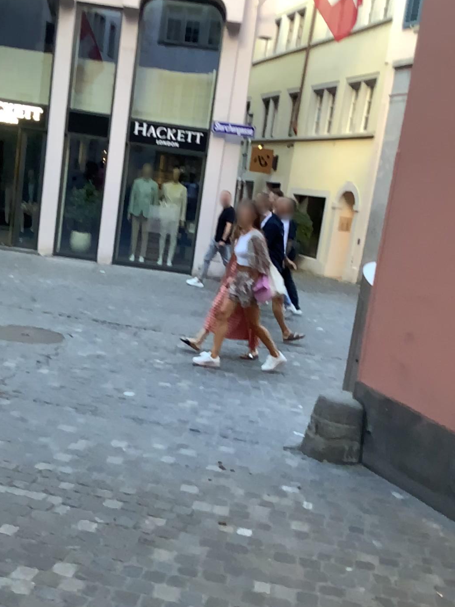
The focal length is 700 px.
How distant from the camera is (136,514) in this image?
3.19 meters

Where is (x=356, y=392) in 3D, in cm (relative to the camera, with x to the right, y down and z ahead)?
(85, 58, 461)

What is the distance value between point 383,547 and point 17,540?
1.65m

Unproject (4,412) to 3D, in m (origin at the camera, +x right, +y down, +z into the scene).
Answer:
(-1.41, 0.69, 4.39)

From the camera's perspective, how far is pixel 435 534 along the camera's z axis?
3554 millimetres

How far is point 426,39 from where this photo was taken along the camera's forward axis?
416 cm

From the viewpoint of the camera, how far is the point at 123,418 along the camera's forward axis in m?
4.67

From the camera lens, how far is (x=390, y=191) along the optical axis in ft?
14.5

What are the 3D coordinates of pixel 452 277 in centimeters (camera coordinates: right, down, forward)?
(123, -14, 387)

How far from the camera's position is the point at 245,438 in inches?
183

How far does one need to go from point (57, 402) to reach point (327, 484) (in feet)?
6.34

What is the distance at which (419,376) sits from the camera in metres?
4.08

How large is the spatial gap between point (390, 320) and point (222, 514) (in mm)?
1716

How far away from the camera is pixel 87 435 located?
421 centimetres

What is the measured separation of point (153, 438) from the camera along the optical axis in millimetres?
4364
